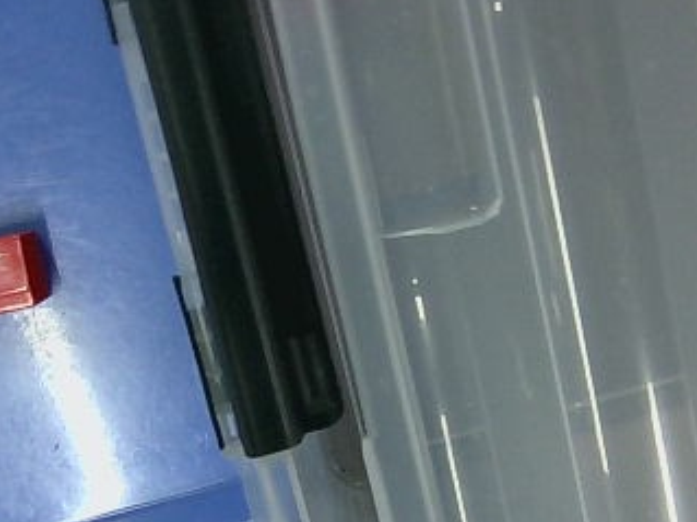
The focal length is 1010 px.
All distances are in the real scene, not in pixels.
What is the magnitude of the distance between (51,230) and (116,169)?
0.040 metres

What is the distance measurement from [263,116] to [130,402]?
21.1 cm

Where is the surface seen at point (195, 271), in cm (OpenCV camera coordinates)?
(-4.4, 0.3, 29.0)

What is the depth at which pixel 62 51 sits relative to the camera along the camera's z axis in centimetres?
43.5

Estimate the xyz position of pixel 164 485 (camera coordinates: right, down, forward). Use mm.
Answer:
(-85, 104, 459)

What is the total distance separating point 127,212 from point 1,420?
110mm

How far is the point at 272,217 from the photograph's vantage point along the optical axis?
0.287 m

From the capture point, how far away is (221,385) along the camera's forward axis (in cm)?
29.7

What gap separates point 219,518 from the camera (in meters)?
0.446

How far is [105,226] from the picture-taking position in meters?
0.445

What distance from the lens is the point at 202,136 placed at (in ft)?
0.908

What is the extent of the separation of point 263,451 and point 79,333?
0.192m

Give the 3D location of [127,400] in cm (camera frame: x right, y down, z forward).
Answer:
(-10.0, 6.4, 45.3)

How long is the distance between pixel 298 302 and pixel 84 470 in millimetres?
212

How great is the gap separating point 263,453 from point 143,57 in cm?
11.5

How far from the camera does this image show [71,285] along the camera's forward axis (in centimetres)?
44.5

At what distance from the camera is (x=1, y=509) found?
1.481 feet

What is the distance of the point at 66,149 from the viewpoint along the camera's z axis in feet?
1.442
